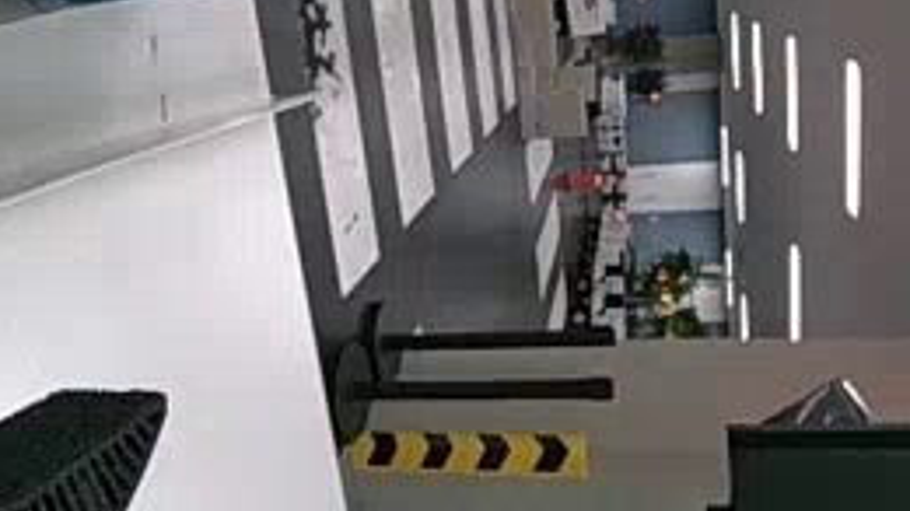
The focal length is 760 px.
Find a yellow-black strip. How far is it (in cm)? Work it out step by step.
Position in the image: (428, 453)
Edge pixels: (355, 451), (586, 458)
Span in the image = sqrt((586 - 355)^2 + (458 - 451)^2) = 231 px
Real span: about 76.7 cm
Depth = focal length * real span / span in the image = 760 * 76.7 / 231 = 252.3 cm
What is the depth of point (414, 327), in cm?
337.4
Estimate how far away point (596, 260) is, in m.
10.365
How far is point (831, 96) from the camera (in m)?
6.591
